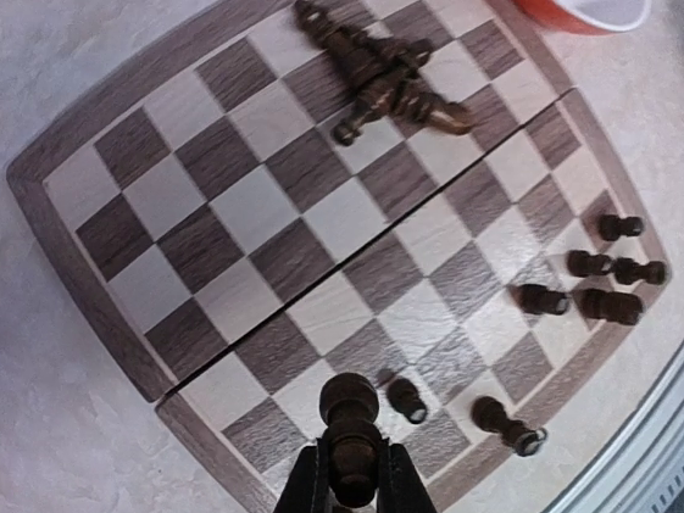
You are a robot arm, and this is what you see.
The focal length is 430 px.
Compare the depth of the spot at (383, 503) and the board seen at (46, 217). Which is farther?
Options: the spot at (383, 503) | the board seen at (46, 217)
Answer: the board seen at (46, 217)
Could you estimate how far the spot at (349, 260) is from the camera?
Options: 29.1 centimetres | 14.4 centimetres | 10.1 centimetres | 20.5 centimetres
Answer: 20.5 centimetres
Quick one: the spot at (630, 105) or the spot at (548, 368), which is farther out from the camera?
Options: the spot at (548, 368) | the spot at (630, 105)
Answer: the spot at (630, 105)
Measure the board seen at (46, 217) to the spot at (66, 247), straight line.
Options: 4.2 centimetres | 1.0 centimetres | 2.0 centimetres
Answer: 2.0 centimetres
